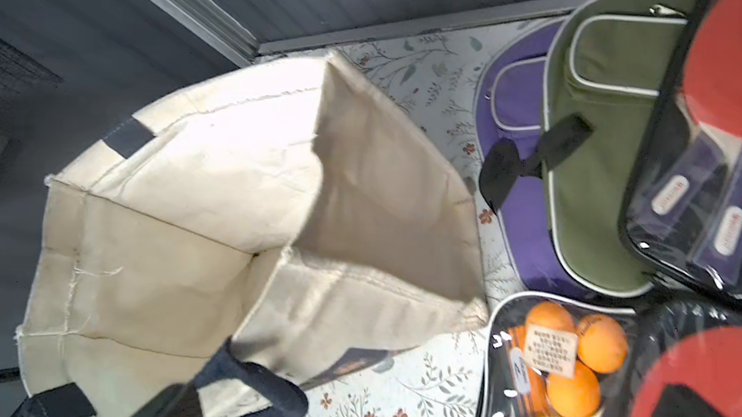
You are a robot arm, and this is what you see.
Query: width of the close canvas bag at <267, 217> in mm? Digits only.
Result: 235
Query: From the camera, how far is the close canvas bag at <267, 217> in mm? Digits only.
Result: 544
